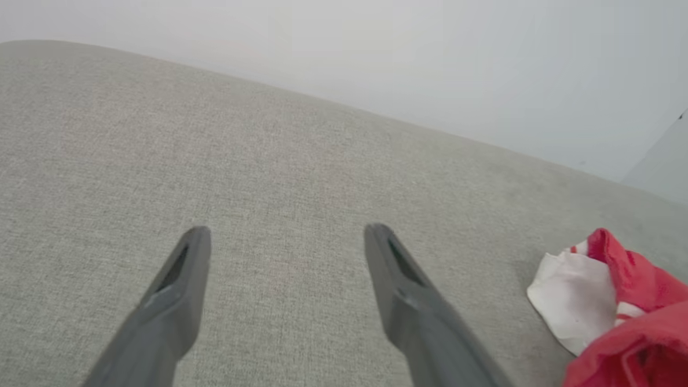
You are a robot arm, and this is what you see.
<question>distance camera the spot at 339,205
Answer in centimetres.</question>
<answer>29.0 centimeters</answer>
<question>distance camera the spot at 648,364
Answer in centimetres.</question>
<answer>21.4 centimeters</answer>
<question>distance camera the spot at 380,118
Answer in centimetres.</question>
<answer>46.2 centimeters</answer>
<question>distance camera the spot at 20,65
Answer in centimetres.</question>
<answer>32.8 centimeters</answer>
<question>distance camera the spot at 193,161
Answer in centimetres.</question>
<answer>27.7 centimeters</answer>
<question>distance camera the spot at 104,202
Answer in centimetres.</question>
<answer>22.3 centimeters</answer>
